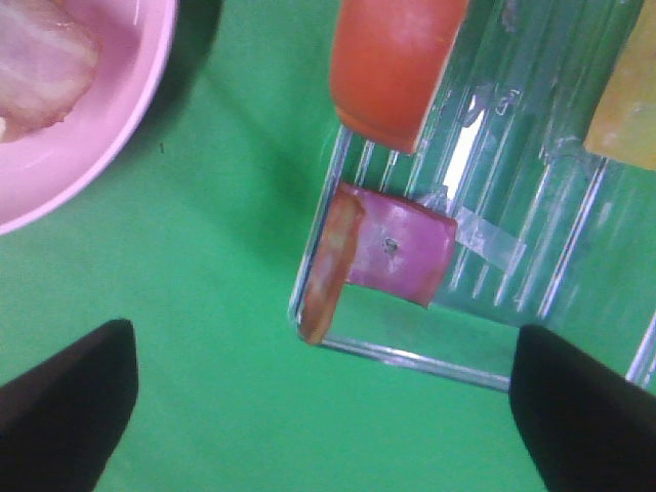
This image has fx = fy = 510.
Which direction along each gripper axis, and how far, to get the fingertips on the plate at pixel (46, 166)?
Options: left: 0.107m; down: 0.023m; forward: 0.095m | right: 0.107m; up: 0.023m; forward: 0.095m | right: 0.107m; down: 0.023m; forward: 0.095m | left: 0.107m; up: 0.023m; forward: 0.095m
left: 0.107m; up: 0.023m; forward: 0.095m
